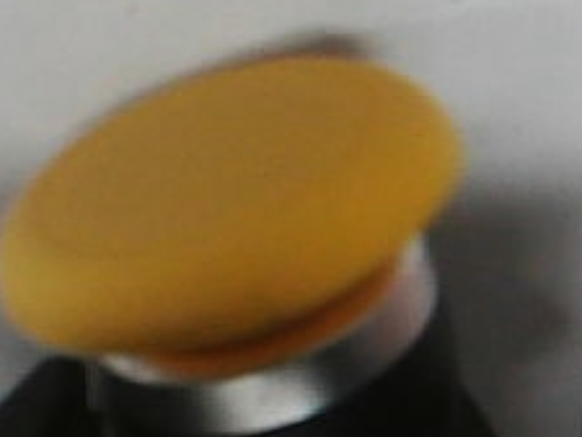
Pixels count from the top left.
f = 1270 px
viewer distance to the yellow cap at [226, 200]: 10.0cm
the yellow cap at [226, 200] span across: 3.9cm
